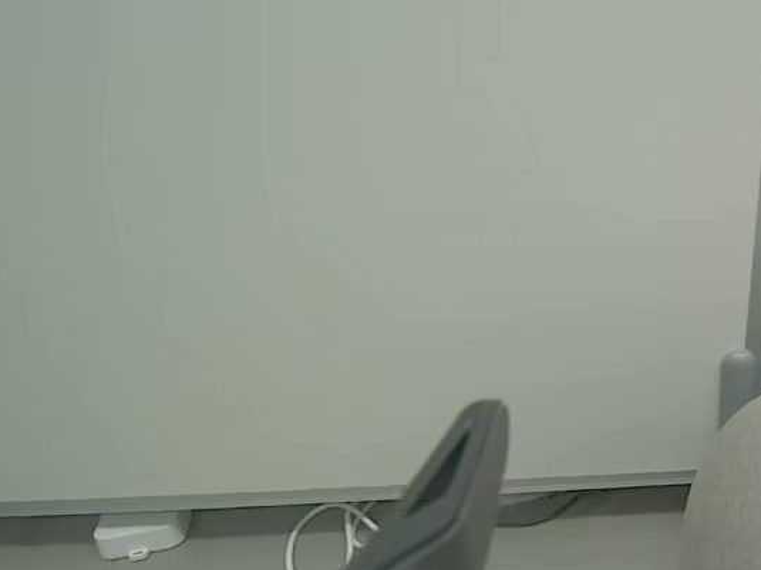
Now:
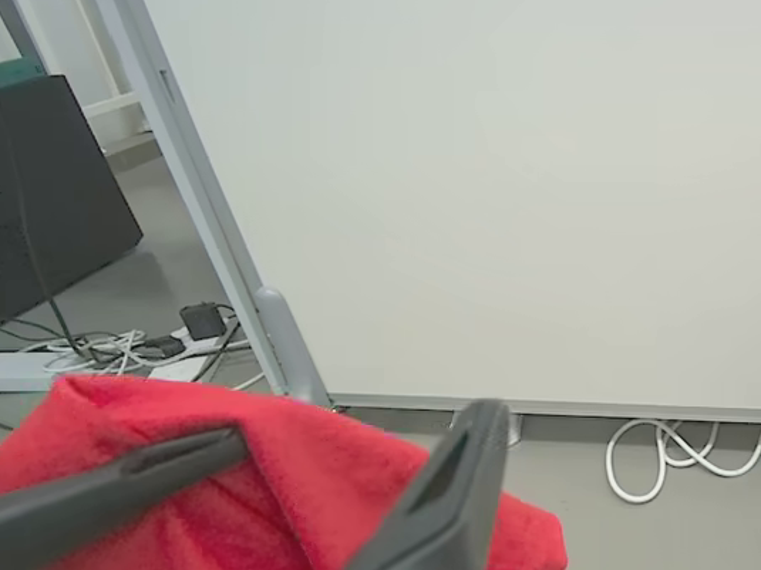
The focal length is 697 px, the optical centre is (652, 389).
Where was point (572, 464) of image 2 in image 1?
[248, 559]
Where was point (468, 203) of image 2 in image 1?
[98, 283]
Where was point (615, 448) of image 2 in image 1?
[297, 538]
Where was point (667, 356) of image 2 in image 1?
[344, 436]
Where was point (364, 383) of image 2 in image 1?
out of view
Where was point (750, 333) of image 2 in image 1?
[427, 409]
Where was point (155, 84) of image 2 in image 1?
out of view
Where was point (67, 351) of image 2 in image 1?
out of view
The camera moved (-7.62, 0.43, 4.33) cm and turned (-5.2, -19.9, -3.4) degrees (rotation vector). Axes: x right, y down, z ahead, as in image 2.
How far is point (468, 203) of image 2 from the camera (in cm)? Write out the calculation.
Same point in image 1: (98, 283)
Lens distortion: too large to triangulate
Depth ≈ 72.7 cm
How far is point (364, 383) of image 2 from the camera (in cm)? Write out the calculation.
Same point in image 1: out of view, so can't triangulate
Depth ≈ 91.0 cm
